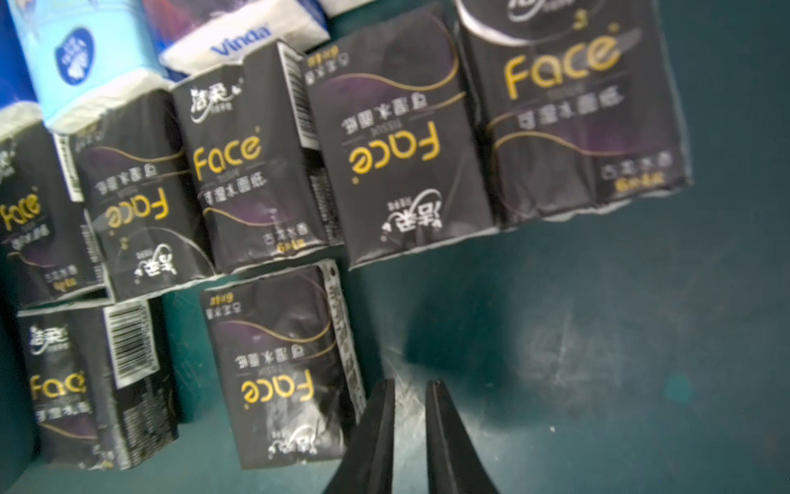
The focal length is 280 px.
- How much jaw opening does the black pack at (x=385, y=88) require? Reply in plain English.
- About 4.4cm across.
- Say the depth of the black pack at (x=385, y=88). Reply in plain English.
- Around 8.0cm.
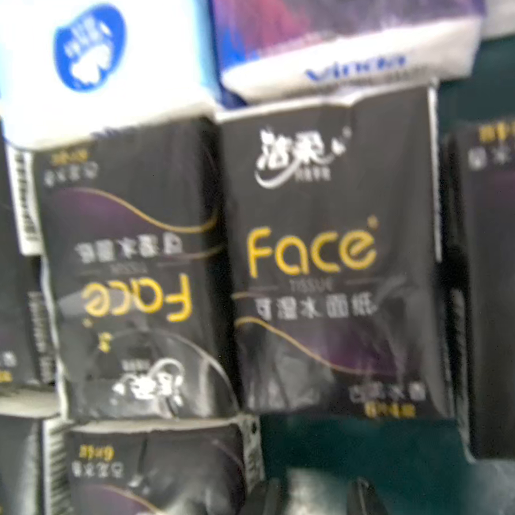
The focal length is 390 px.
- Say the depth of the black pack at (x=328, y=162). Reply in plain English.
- Around 7.7cm.
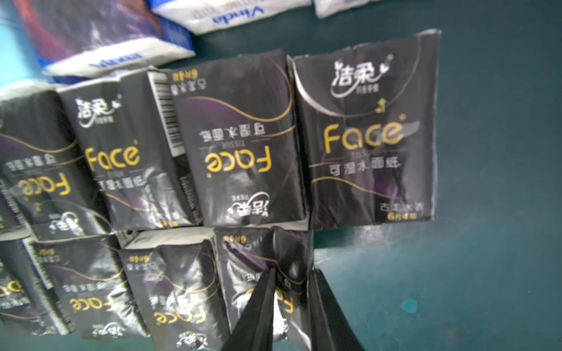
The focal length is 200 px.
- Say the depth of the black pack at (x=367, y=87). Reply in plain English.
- Around 6.5cm.
